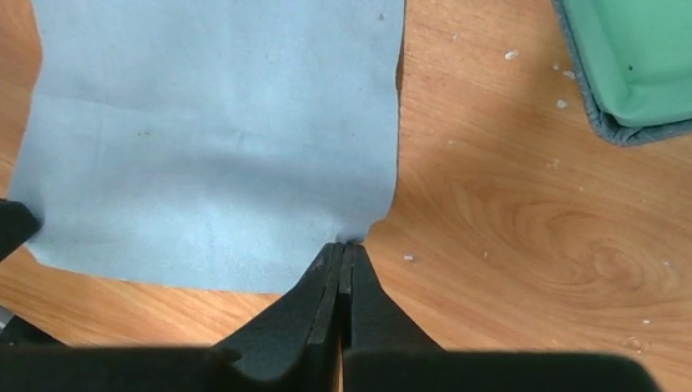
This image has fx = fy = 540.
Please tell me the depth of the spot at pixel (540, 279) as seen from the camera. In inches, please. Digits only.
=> 6.1
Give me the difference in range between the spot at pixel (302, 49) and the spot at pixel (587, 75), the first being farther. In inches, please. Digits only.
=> 1.6
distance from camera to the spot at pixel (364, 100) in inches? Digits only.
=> 6.1
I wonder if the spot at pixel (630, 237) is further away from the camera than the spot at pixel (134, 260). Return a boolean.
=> False
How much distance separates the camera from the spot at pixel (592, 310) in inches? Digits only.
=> 6.0
